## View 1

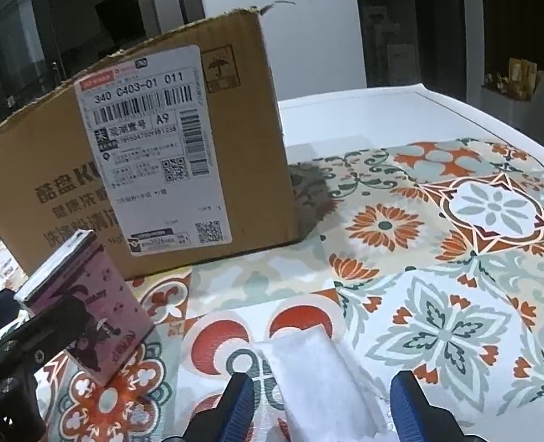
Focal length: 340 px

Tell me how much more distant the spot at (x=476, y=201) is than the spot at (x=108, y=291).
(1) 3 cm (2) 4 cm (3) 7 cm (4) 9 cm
3
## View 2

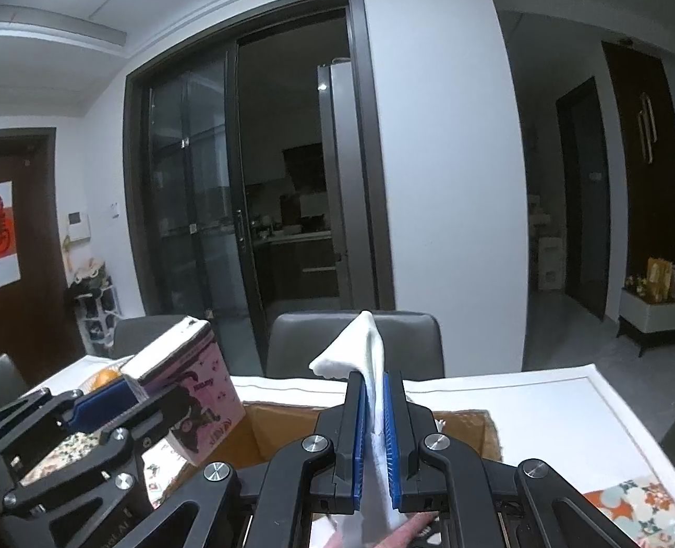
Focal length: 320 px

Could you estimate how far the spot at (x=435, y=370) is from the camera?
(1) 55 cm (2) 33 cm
1
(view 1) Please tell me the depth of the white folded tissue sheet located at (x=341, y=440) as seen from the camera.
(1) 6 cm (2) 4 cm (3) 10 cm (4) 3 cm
3
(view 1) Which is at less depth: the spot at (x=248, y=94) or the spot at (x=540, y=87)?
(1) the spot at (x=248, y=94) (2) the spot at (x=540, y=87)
1
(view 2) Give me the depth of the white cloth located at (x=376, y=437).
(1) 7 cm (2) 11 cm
2
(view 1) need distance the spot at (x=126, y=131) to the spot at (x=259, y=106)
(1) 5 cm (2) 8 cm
2
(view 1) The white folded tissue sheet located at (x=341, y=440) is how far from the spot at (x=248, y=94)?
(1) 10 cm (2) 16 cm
2
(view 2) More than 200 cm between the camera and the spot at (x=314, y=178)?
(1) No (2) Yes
2
